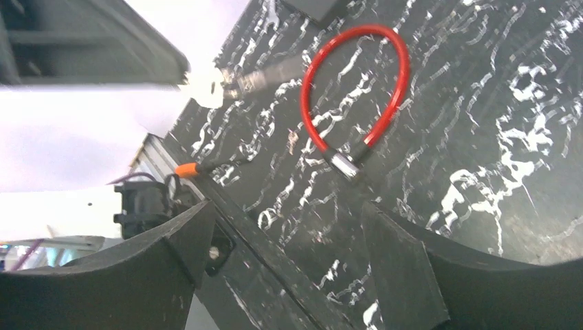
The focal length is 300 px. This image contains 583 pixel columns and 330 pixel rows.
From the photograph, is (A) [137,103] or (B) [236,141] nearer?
(B) [236,141]

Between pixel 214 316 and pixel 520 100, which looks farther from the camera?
pixel 214 316

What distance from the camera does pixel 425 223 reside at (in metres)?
0.331

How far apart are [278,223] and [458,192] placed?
24.0cm

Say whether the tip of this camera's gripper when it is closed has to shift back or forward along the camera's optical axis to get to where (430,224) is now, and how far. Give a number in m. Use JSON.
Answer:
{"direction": "forward", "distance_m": 0.179}

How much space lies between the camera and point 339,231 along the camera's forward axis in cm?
38.5

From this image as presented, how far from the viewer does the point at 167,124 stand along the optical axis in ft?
2.357

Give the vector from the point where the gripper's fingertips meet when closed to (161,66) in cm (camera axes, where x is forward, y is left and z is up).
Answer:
(0.9, 6.2, 7.2)

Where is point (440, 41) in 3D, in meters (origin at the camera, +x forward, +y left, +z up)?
(0.385, -0.193, 0.164)

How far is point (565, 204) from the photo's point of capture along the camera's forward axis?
270 mm

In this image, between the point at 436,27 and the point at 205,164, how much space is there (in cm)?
43.9

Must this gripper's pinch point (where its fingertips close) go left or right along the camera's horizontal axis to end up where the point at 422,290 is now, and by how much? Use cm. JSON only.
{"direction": "right", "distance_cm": 4.3}

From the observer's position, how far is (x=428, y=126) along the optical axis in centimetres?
36.1

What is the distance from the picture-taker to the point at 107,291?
61mm

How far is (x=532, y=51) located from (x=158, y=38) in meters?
0.376

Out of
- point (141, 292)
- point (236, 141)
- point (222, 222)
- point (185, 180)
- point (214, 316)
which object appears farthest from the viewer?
point (185, 180)

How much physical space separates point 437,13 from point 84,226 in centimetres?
55.0

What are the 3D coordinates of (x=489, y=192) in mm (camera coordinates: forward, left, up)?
(306, -204, -26)

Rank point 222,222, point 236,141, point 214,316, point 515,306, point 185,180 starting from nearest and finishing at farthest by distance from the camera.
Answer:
point 515,306 → point 214,316 → point 222,222 → point 236,141 → point 185,180

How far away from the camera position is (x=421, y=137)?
0.362m

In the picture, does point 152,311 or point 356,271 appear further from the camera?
point 356,271

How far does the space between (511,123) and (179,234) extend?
35.1 centimetres

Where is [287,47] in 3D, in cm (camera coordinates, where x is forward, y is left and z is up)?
(54.9, 0.9, 22.3)

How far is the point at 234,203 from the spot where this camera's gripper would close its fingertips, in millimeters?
373

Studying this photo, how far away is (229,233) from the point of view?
49.5 centimetres

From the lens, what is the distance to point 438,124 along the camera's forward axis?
0.354 meters

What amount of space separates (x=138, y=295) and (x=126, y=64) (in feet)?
0.430
